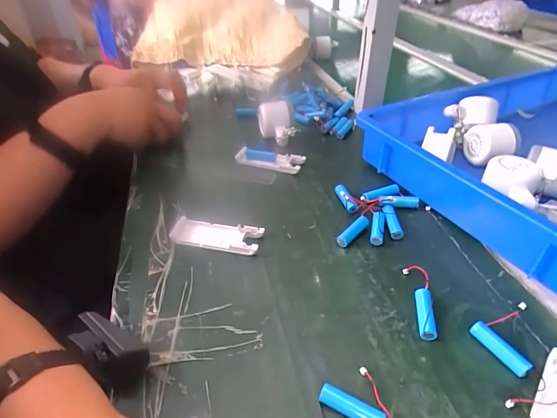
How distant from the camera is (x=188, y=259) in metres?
0.404

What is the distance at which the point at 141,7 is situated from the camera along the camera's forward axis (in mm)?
1297

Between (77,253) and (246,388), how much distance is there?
1.360 feet

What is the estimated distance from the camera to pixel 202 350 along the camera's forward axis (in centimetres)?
31.8

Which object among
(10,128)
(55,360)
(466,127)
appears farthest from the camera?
(466,127)

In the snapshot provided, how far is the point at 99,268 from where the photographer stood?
590 millimetres

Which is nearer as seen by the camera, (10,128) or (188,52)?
(10,128)

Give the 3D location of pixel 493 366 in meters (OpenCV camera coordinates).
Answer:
(0.180, 0.132, 0.302)

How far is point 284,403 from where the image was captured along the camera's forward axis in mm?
283

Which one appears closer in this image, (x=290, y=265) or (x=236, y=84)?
(x=290, y=265)

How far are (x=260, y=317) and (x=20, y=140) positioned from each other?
0.367m

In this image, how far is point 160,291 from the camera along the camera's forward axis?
0.370 meters

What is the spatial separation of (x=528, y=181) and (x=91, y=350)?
47.0 centimetres

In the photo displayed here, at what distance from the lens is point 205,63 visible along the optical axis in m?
0.855

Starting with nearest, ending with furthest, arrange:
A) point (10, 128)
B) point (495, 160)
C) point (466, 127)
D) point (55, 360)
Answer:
1. point (55, 360)
2. point (495, 160)
3. point (10, 128)
4. point (466, 127)

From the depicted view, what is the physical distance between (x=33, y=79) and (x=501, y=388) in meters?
0.819

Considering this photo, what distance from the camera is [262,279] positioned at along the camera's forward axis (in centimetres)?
38.1

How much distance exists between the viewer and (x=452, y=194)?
0.498 metres

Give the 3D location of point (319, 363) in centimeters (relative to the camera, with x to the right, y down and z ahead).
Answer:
(3.5, 13.2, 30.7)

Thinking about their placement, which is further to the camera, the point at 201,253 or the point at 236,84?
the point at 236,84

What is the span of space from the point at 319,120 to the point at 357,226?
264 millimetres

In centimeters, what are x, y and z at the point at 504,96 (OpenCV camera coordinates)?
(40.9, -20.4, 65.2)

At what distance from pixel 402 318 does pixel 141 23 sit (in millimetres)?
1444
